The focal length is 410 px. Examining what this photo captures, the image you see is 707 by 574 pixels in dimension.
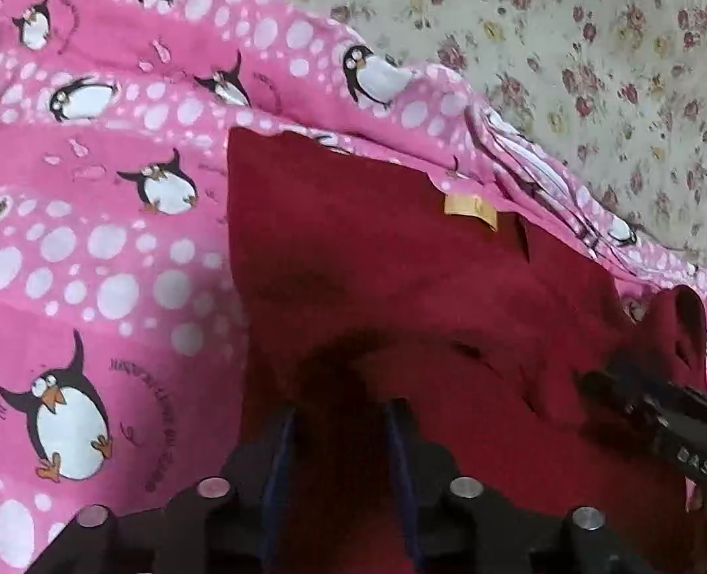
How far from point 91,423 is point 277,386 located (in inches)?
2.92

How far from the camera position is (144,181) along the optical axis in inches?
7.95

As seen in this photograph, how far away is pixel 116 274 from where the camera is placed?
16.1cm

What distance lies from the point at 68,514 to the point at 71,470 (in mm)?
17

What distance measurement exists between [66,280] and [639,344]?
0.41 meters

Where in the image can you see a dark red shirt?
[411,272]

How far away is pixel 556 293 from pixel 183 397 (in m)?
0.27

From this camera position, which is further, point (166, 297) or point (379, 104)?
point (379, 104)

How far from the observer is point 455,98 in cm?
27.8

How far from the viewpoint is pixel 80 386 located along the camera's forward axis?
0.13 meters

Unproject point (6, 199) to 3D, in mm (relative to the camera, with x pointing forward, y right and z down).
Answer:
(152, -180, -49)

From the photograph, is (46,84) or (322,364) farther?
(46,84)

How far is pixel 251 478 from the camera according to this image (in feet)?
0.26

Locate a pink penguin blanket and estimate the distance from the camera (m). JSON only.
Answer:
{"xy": [13, 231], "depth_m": 0.144}

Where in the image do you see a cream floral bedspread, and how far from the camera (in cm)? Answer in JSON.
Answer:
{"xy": [576, 27], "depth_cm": 31.0}

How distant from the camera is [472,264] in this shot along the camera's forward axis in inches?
10.23

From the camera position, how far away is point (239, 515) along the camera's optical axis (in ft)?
0.23

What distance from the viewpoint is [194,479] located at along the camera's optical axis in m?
0.13

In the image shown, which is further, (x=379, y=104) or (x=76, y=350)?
(x=379, y=104)

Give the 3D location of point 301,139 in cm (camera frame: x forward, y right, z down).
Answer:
(24.7, -3.3, -9.5)
